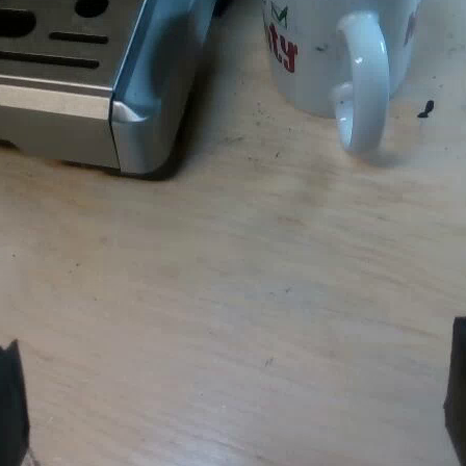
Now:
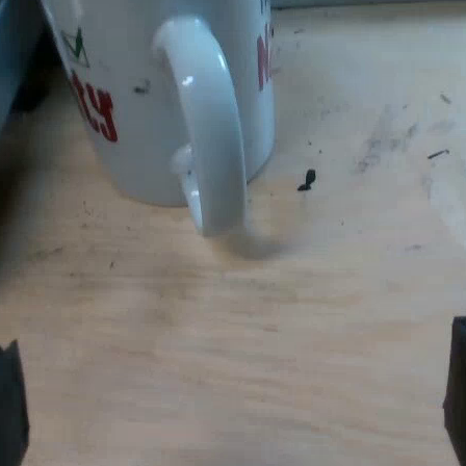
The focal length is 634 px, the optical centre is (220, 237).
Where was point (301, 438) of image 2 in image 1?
[388, 290]
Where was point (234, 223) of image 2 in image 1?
[369, 149]
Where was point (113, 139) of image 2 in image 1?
[291, 71]
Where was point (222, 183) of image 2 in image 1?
[367, 127]
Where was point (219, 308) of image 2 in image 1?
[348, 199]
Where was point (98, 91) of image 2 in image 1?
[289, 42]
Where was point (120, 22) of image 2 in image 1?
[317, 7]
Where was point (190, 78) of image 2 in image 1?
[361, 59]
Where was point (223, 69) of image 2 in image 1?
[383, 53]
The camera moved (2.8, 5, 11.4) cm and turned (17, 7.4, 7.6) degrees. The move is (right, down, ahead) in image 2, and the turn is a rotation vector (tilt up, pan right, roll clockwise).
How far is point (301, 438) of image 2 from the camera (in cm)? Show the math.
Match in image 1: (388, 290)
Lens distortion: small
Corrected for the turn = (388, 290) rotated by (-17, -7.4, -7.6) degrees = (329, 467)
Parallax in y = 467 - 438 = 29 px
Pixels from centre = 467 - 237 = 230 px
Depth = (focal length · move down - pixels from centre · move ahead) / parallax = (634 · 5 - 230 · 11.4) / 29 = (3170 - 2622) / 29 = 548 / 29 = 18.9 cm
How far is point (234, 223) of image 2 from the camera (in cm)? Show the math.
Match in image 1: (369, 149)
Lens distortion: small
Corrected for the turn = (369, 149) rotated by (-17, -7.4, -7.6) degrees = (284, 325)
Parallax in y = 325 - 223 = 102 px
Pixels from centre = 325 - 237 = 88 px
Depth = (focal length · move down - pixels from centre · move ahead) / parallax = (634 · 5 - 88 · 11.4) / 102 = (3170 - 1003.2) / 102 = 2166.8 / 102 = 21.2 cm
